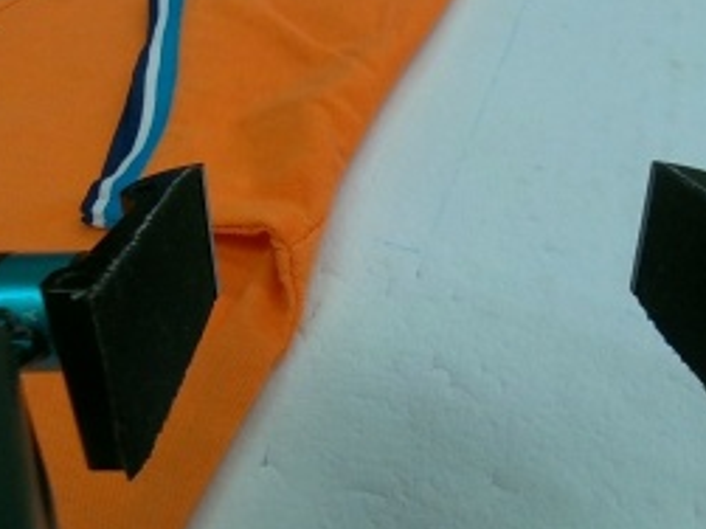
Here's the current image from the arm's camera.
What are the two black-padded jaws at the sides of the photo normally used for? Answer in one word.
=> Gripping
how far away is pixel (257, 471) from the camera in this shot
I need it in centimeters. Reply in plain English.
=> The range from the camera to pixel (257, 471) is 14.5 cm.
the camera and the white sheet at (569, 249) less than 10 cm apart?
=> No.
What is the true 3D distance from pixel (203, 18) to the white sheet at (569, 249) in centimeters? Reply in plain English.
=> The vector from pixel (203, 18) to the white sheet at (569, 249) has a length of 16.6 cm.
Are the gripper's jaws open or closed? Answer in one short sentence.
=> The gripper's jaws are open.
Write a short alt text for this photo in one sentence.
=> An orange piece of fabric with a blue and white striped trim lies on a pale surface between the jaws of a gripper.
